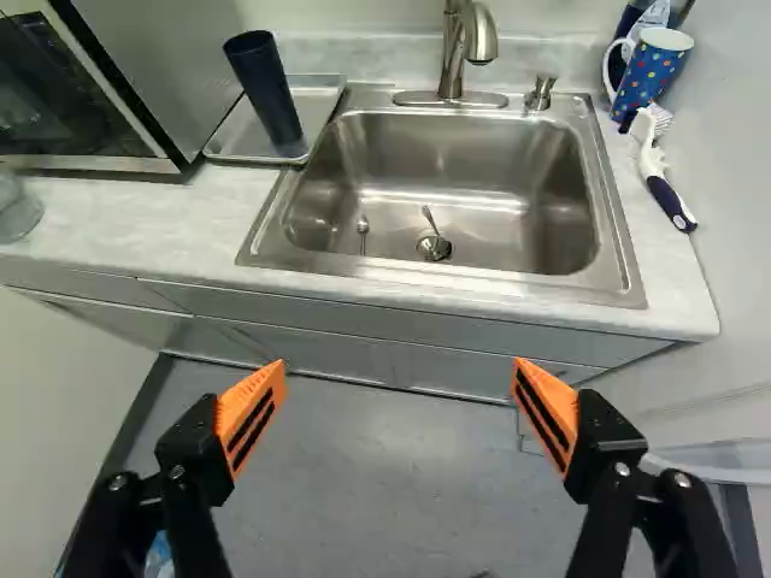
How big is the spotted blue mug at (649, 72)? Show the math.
Real span ≈ 11.3 cm
Edges: (630, 39), (661, 93)
Apparent span = √((661 - 630)² + (93 - 39)²) = 62 px
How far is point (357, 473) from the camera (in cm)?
109.1
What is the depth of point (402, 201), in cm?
80.6
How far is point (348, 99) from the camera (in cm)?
69.2
